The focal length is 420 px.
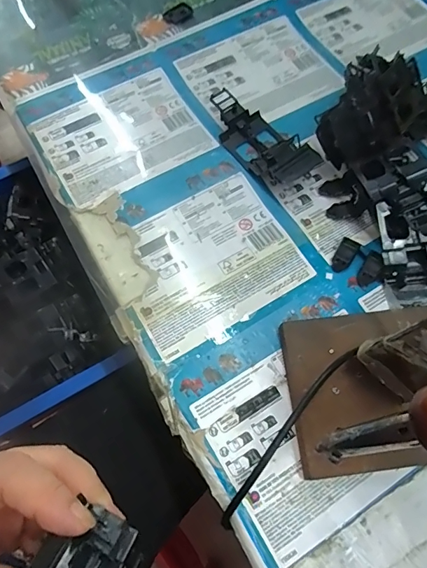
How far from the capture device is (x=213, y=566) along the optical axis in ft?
2.733

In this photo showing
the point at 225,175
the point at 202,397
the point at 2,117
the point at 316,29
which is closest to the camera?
the point at 202,397

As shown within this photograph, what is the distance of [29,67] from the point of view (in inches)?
15.73

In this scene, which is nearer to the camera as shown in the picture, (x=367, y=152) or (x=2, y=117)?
(x=367, y=152)

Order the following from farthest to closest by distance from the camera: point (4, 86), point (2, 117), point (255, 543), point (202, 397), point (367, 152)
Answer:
point (2, 117) → point (4, 86) → point (367, 152) → point (202, 397) → point (255, 543)

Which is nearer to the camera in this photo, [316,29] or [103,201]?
[103,201]

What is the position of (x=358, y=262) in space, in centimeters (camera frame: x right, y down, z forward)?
(11.2, -1.7, 32.5)

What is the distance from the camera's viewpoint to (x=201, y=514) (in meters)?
0.880

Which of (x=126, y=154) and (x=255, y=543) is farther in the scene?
(x=126, y=154)

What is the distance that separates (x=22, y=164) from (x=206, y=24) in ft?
0.961

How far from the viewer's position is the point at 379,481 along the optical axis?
0.273m

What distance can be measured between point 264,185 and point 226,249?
0.069 meters

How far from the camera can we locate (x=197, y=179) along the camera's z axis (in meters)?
0.353

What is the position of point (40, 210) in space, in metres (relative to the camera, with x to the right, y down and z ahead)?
(-0.196, -0.083, 0.475)

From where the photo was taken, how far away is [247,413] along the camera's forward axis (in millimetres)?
287

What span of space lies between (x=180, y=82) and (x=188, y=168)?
10.4 centimetres

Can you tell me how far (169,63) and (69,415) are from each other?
36.3 cm

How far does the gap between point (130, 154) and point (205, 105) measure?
0.089m

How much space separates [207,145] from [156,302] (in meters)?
0.151

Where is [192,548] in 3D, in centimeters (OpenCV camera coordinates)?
(-4.2, 52.7, 85.9)

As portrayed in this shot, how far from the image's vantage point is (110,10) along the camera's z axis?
43.6cm

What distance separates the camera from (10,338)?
448 millimetres

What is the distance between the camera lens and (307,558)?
0.256m
